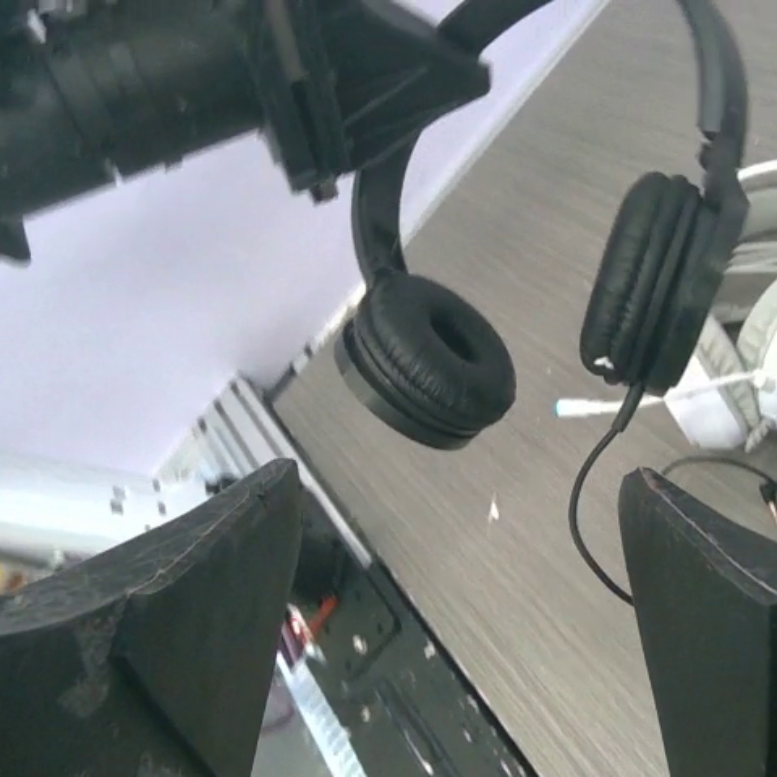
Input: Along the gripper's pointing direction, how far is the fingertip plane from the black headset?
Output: 89 millimeters
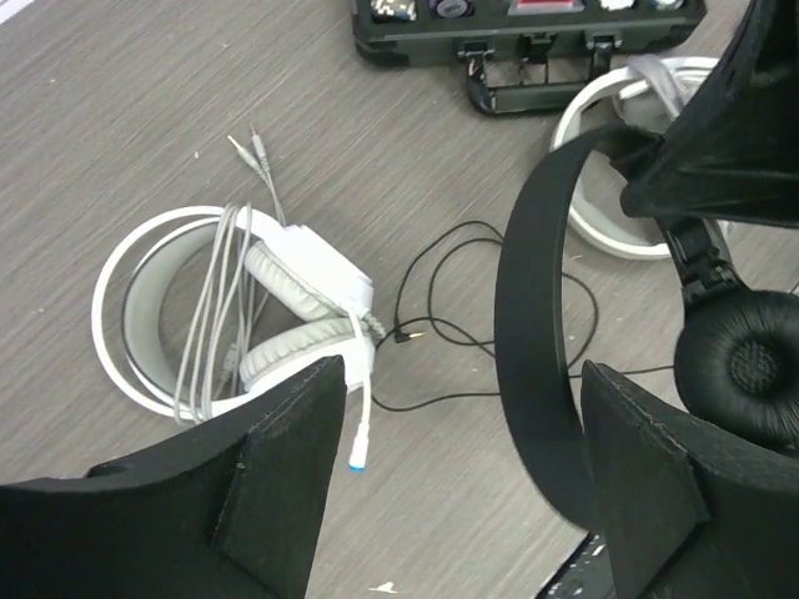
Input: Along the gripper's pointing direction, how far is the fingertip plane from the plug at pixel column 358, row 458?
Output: 63 millimeters
